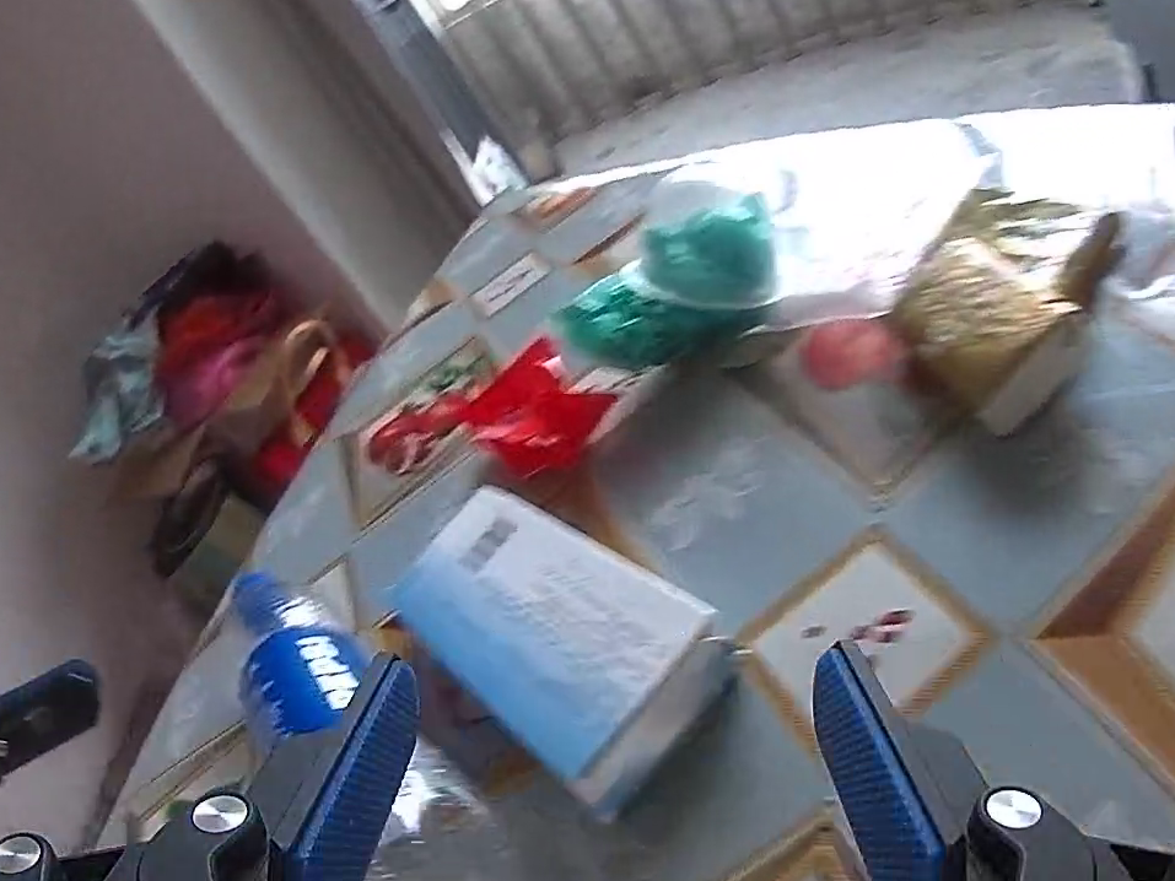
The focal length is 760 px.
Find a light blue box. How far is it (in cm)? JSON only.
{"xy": [567, 634], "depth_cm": 23.9}
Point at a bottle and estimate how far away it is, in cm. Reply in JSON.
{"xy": [300, 668], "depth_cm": 26.6}
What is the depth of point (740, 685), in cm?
23.3
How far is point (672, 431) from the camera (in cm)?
33.4
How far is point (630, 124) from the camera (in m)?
2.21
